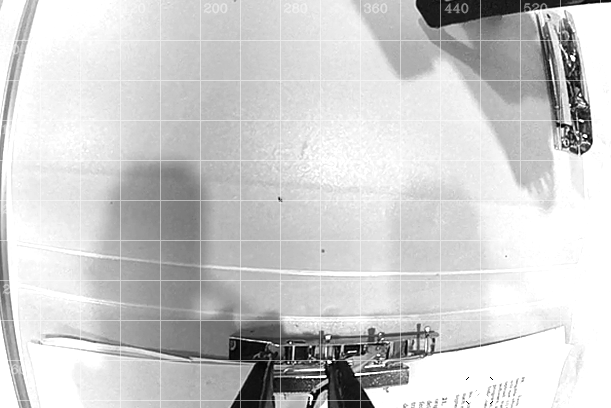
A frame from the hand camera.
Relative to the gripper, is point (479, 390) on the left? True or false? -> False
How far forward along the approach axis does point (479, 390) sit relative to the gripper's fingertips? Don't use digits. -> Three centimetres
